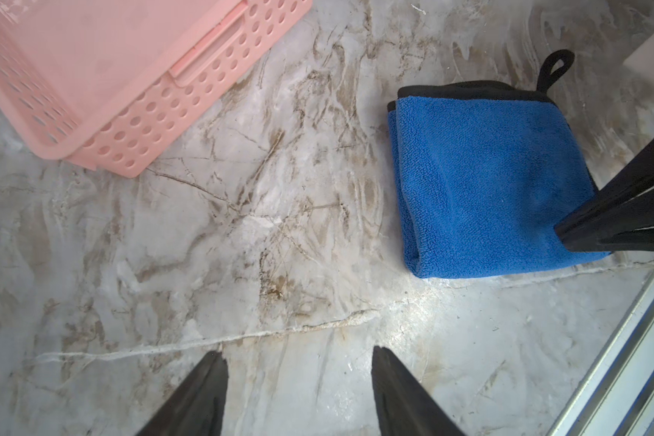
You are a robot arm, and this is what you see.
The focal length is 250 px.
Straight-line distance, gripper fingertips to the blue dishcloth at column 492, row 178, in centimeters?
22.3 cm
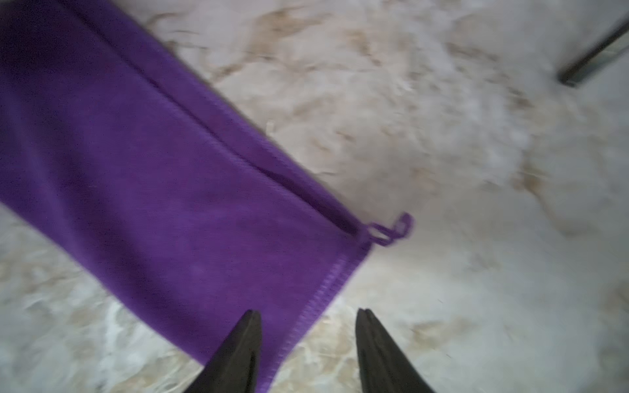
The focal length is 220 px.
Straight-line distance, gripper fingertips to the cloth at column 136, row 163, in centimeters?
16.2 cm
